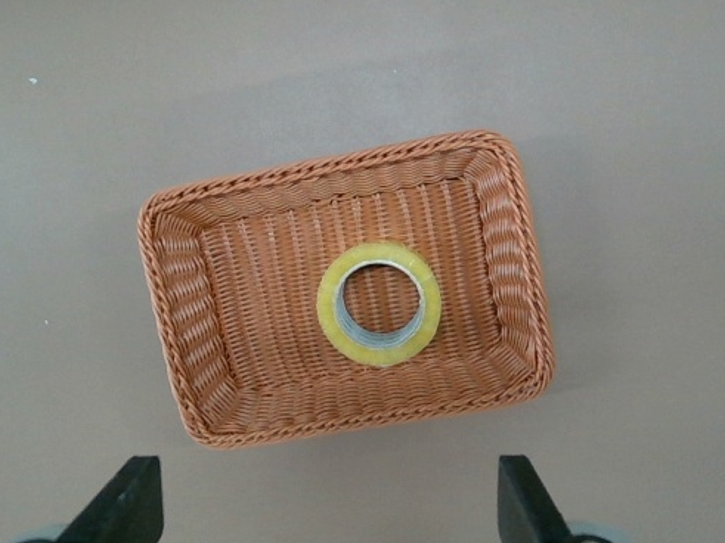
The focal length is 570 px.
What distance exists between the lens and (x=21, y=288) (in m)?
0.585

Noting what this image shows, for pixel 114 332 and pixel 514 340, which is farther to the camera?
pixel 114 332

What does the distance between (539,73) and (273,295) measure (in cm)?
33.2

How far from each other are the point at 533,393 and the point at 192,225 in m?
0.350

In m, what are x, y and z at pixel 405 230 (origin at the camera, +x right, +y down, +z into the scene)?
(0.041, -0.039, 0.553)

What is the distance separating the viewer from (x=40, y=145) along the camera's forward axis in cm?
56.6

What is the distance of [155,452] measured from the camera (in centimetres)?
59.8

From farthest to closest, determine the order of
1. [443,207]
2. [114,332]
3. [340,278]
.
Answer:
1. [114,332]
2. [443,207]
3. [340,278]

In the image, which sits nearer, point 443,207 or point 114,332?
point 443,207

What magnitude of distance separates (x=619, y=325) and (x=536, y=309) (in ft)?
0.396

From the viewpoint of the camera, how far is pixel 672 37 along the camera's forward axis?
0.519m

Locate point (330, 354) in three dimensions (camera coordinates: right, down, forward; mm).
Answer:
(-32, 83, 573)

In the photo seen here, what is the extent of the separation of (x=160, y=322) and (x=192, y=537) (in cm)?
25.6

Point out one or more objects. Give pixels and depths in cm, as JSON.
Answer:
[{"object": "basket", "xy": [170, 320], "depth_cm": 51.3}]

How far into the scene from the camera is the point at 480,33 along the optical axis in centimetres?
52.8

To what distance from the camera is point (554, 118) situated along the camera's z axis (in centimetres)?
53.5

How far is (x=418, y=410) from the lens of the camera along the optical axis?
0.515 metres

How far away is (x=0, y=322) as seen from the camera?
0.591 meters
